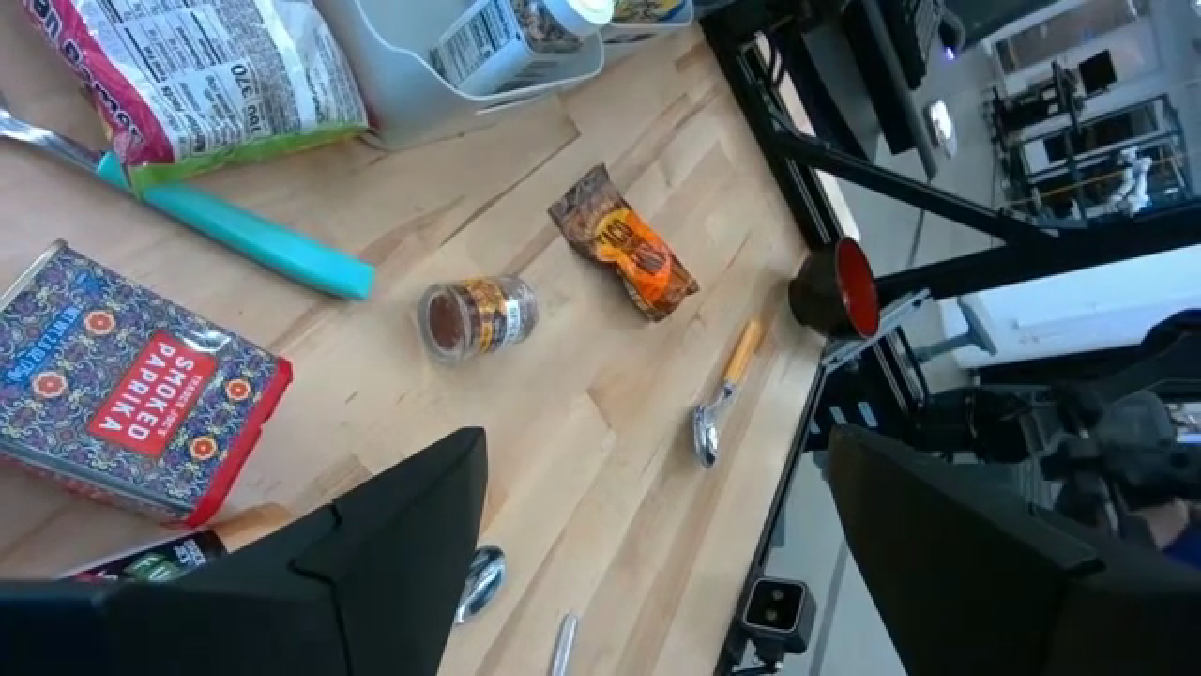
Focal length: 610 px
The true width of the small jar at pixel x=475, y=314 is 3.9 centimeters.
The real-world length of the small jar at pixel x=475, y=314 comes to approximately 6.2 centimeters.
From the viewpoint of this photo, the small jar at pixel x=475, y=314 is 30.4 centimeters away.
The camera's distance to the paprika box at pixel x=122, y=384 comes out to 19.1 centimeters.
